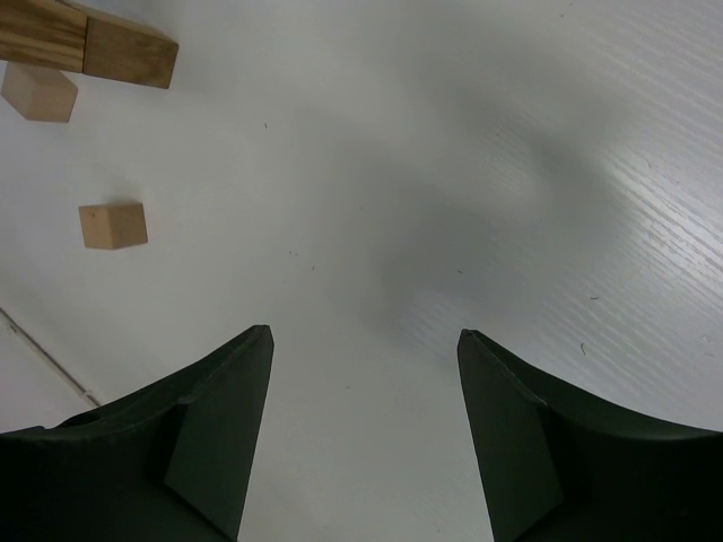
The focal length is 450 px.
How much depth separates the point at (369,442) from the point at (266,479)? In centimetres, please. Reply in plain English.
4.7 centimeters farther.

How much depth separates the point at (197,107) from the point at (254,499)? In centimetres, please. Reply in plain English.
6.8 centimeters farther.

How much depth separates the point at (241,113) from the point at (76,80)? In centimetres, please. Reply in plain English.
4.7 centimeters farther.

What's the distance from my viewpoint to the point at (228,134)? In centimetres, please. Reply in plain English.
It's roughly 28.1 centimeters from the lens.

